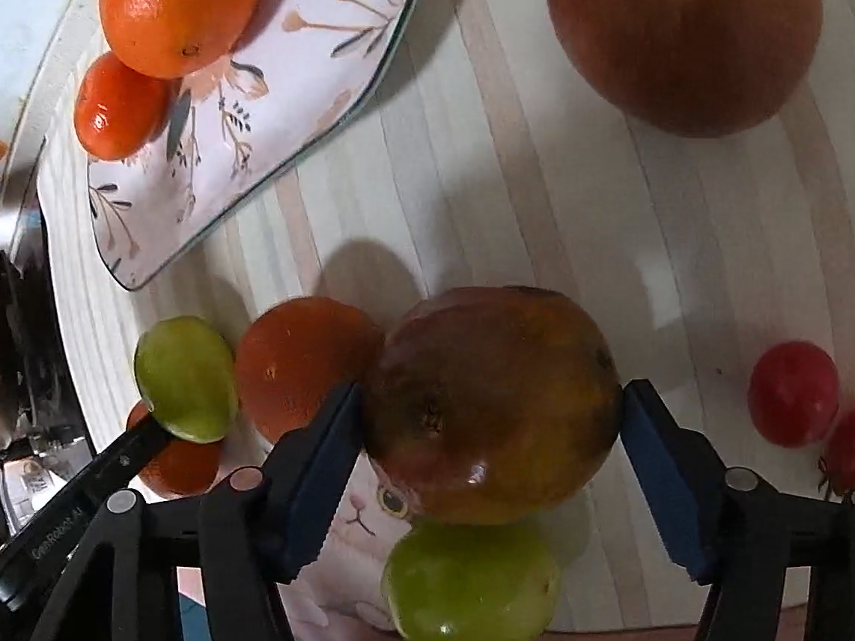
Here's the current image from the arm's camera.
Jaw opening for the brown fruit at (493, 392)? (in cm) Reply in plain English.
Measured across, the brown fruit at (493, 392) comes to 6.0 cm.
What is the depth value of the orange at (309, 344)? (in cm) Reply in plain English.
From the viewpoint of this photo, the orange at (309, 344) is 12.3 cm away.
